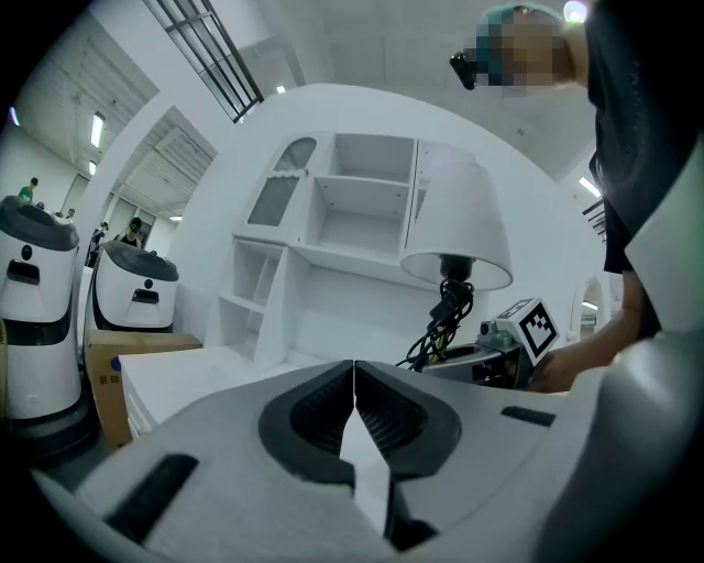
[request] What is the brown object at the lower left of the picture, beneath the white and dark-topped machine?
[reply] It is a cardboard box.
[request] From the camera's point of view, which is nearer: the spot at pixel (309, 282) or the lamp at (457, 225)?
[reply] the lamp at (457, 225)
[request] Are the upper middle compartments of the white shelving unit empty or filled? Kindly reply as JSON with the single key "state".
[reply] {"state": "empty"}
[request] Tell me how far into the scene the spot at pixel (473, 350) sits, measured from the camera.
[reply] 203 millimeters
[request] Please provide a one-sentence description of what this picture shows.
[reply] A wide-angle view over a gripper shows a bright white room with a hutch-style shelving unit, a shaded lamp, a person in dark clothing at the right, and bulky white and dark-grey machines at the left.
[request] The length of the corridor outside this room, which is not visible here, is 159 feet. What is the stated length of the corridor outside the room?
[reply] The stated length of the corridor is 159 feet.
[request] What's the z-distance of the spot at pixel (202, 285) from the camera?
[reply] 947 millimeters
